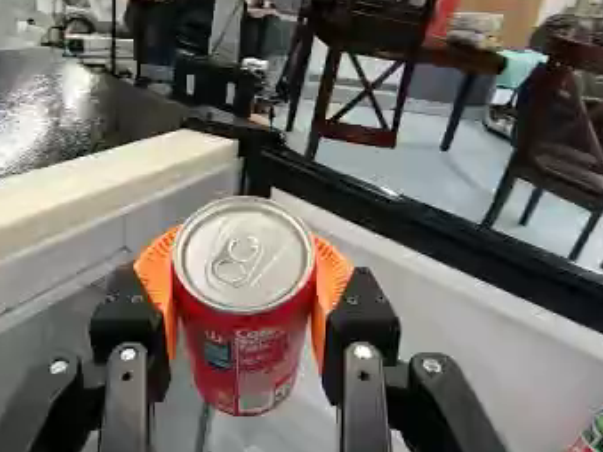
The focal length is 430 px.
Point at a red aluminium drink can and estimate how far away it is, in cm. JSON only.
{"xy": [242, 250], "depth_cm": 17.1}
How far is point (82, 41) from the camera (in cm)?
223.4
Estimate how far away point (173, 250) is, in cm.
16.6
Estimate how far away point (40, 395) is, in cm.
11.2
